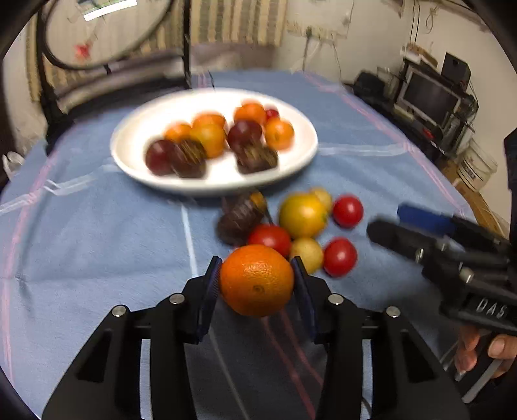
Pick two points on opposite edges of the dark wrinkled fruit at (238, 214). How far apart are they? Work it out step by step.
Actual size ≈ 2.1 cm
Endpoints: (229, 207), (255, 227)
Size in the image = √((255 − 229)² + (227 − 207)²) = 33 px
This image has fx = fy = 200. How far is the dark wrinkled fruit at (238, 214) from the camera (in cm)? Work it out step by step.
Distance = focal length × actual size / size in the image = 200 × 2.1 / 33 = 12.7 cm
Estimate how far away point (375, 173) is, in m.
0.236
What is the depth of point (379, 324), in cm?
6.2
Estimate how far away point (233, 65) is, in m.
0.856
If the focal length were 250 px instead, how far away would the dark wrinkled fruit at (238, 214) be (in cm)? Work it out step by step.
Distance = focal length × actual size / size in the image = 250 × 2.1 / 33 = 15.9 cm
